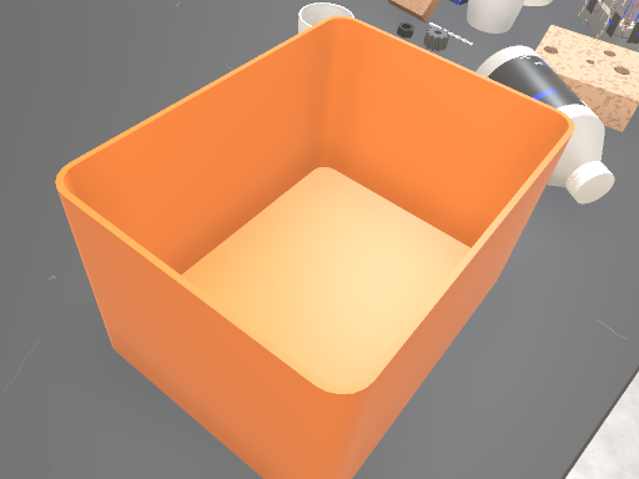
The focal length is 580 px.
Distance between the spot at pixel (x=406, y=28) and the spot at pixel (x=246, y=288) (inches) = 14.9in
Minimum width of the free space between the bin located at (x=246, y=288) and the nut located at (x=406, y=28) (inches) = 9.0in
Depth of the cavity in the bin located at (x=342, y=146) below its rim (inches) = 4.9in
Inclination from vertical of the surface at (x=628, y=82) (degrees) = 90 deg
